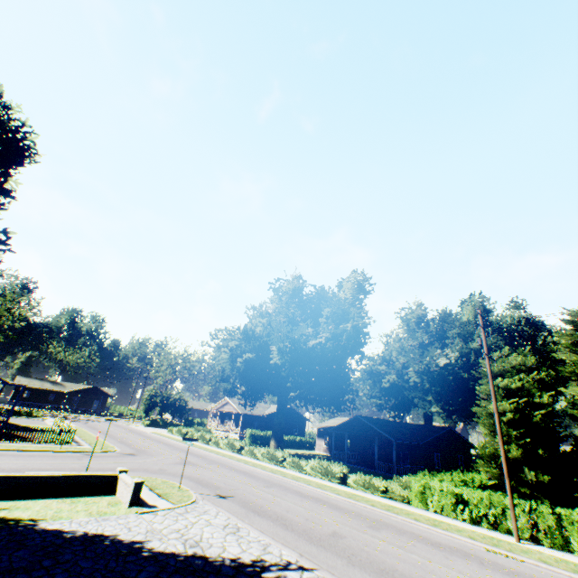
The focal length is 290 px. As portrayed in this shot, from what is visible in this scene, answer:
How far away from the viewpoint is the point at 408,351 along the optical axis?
141ft

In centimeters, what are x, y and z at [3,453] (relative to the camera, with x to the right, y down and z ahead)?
(-1876, 1082, 1897)

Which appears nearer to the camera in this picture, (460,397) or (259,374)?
(259,374)

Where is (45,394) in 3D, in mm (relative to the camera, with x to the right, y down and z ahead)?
(-60427, 26121, 71750)

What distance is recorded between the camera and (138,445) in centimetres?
2997

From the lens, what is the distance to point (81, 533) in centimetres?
944

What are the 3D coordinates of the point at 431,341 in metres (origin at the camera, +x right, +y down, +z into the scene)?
(25.92, 9.63, 52.66)

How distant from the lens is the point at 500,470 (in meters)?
23.9

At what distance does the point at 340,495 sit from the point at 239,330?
817 inches

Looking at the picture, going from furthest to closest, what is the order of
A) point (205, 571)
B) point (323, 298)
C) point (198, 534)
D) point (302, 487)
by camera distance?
1. point (323, 298)
2. point (302, 487)
3. point (198, 534)
4. point (205, 571)

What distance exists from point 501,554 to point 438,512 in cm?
640

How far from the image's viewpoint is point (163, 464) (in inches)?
861

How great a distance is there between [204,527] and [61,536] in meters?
4.54

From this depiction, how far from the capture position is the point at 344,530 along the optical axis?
41.9 ft

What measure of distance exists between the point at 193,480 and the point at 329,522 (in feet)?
30.6

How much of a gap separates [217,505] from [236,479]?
683 cm

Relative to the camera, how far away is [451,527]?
1482 cm

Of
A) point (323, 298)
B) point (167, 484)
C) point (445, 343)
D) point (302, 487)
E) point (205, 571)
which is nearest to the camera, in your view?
point (205, 571)

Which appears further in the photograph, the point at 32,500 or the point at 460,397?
the point at 460,397

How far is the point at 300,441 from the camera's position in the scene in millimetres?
50719

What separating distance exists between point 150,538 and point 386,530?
34.1 feet

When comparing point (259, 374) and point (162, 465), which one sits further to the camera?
point (259, 374)

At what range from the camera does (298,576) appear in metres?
8.34
